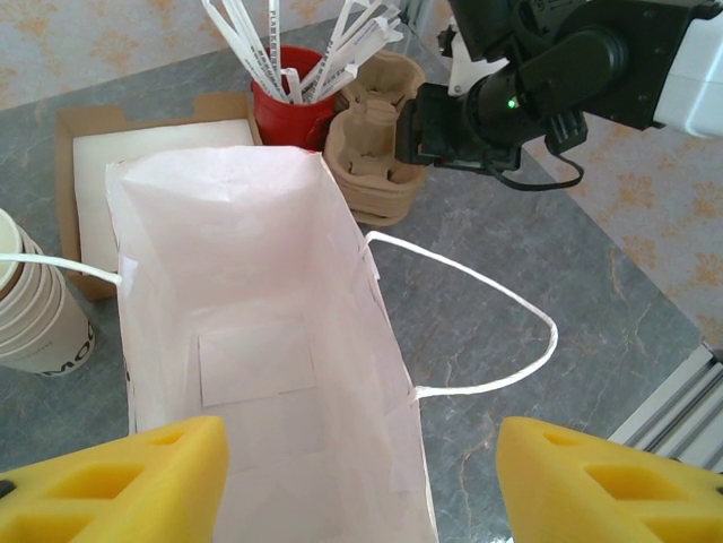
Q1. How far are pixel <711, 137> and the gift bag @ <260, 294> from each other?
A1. 33 cm

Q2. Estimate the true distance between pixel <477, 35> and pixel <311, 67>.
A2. 26 cm

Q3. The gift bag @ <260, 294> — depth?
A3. 40 cm

